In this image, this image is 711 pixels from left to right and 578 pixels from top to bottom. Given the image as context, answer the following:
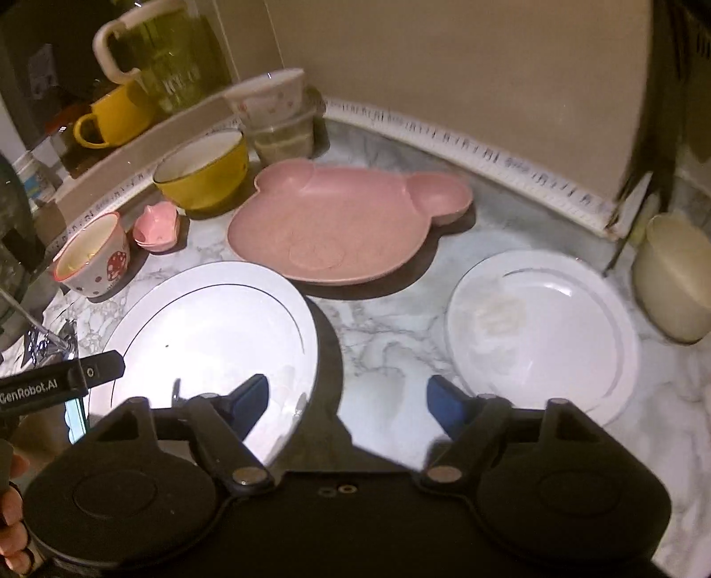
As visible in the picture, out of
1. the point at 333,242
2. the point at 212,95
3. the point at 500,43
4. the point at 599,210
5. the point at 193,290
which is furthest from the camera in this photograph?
the point at 212,95

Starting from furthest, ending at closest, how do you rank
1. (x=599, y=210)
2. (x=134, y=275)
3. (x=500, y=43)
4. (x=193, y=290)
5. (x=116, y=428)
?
1. (x=134, y=275)
2. (x=193, y=290)
3. (x=599, y=210)
4. (x=500, y=43)
5. (x=116, y=428)

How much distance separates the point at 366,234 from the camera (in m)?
0.312

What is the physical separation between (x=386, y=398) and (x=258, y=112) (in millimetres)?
357

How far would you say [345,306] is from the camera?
0.267 m

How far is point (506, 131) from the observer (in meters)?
0.233

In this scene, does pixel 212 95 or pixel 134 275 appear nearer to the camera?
pixel 134 275

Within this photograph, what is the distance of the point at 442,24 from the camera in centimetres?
19.9

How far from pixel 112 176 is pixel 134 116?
9.2cm

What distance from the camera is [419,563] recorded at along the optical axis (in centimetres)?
3.7

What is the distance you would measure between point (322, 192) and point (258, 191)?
7.2cm

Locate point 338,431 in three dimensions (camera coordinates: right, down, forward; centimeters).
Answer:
(-0.7, 8.3, 20.5)

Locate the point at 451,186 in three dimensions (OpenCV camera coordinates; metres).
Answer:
(0.099, -0.112, 0.297)

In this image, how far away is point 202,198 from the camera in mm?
358

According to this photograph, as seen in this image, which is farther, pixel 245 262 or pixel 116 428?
pixel 245 262

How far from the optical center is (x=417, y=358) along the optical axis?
22.8cm

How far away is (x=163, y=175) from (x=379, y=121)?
288mm

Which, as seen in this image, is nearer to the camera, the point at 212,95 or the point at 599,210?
the point at 599,210

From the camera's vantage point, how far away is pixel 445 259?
0.280 m

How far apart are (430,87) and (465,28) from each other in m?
0.080

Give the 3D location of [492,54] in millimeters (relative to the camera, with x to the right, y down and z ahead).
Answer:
(113, -196, 188)

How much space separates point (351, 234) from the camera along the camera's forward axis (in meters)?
0.317

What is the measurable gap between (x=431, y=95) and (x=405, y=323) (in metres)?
0.221
